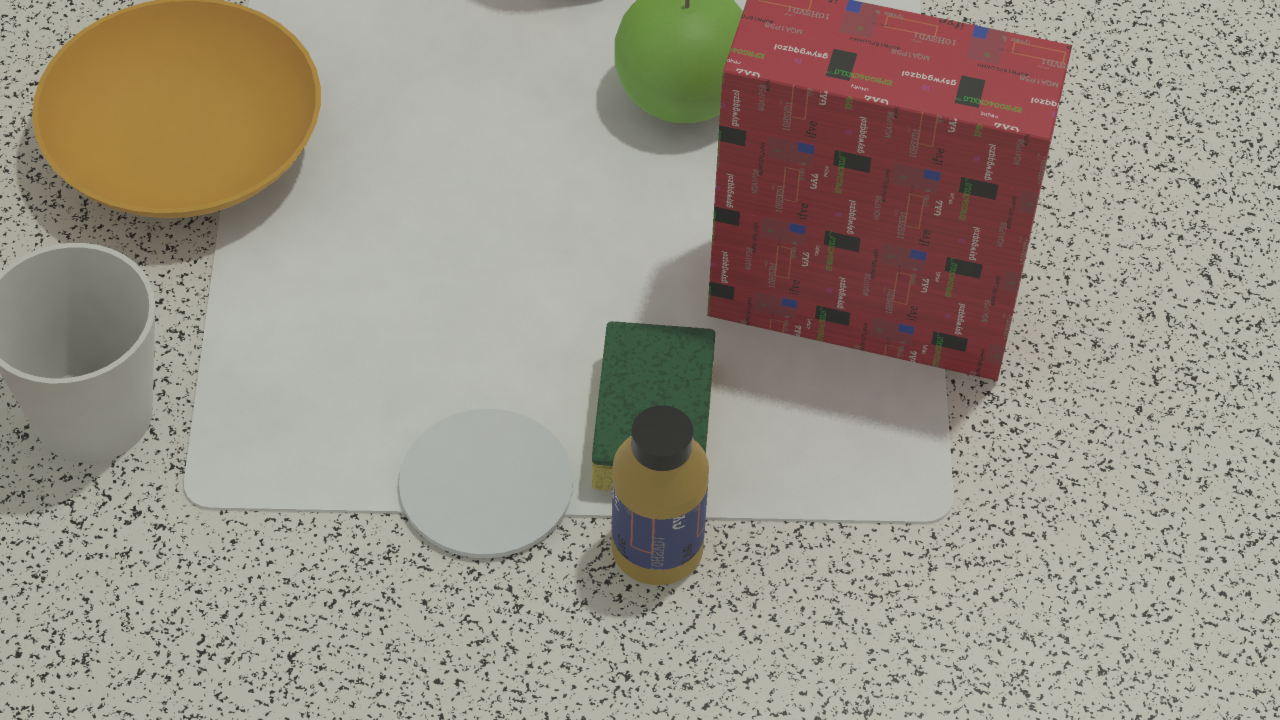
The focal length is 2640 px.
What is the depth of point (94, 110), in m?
1.520
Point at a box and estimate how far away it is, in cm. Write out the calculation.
Position in the image: (880, 178)
Edges: (718, 143), (1035, 213)
Apparent size = √((1035 − 718)² + (213 − 143)²) = 325 px
Actual size ≈ 16.3 cm
Distance from the camera = focal length × actual size / apparent size = 2640 × 16.3 / 325 = 132.4 cm
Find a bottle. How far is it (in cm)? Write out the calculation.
Position in the image: (659, 498)
Edges: (612, 494), (706, 495)
Apparent size = √((706 − 612)² + (495 − 494)²) = 94 px
Actual size ≈ 4.6 cm
Distance from the camera = focal length × actual size / apparent size = 2640 × 4.6 / 94 = 129.2 cm
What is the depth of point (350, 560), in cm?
136.0
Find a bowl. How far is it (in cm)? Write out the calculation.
Position in the image: (177, 107)
Edges: (33, 109), (319, 109)
Apparent size = 319 − 33 = 286 px
Actual size ≈ 16.0 cm
Distance from the camera = focal length × actual size / apparent size = 2640 × 16.0 / 286 = 147.7 cm
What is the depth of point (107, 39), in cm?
152.9
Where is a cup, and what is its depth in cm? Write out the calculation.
Position in the image: (75, 335)
Edges: (77, 243), (77, 461)
Apparent size = 461 − 243 = 218 px
Actual size ≈ 11.5 cm
Distance from the camera = focal length × actual size / apparent size = 2640 × 11.5 / 218 = 139.3 cm
